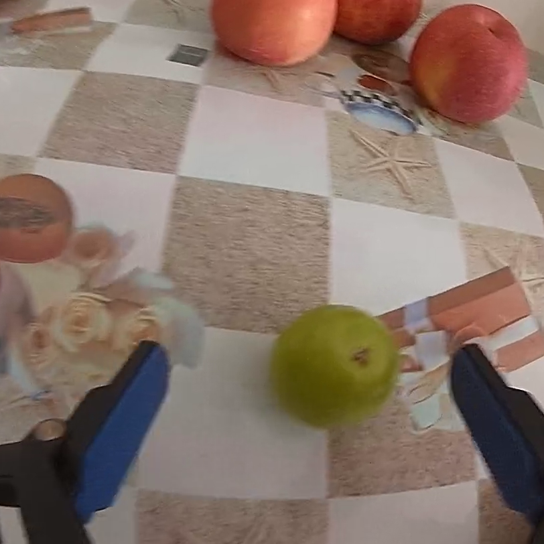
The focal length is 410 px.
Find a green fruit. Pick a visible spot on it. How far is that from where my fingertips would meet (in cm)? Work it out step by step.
Where the fingertips would meet: pixel (305, 339), depth ≈ 13.1 cm
Green fruit: pixel (334, 363), depth ≈ 10.2 cm
Ahead = object depth − fingertip depth = 10.2 − 13.1 = -2.9 cm
Right of the fingertips ≈ 0.8 cm
Down from the fingertips ≈ -0.1 cm
Distance = √(ahead² + right² + down²) = √((-2.9)² + 0.8² + (-0.1)²) = 3.0 cm
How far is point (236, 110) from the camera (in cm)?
19.5
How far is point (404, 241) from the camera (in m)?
0.18
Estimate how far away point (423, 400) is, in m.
0.15
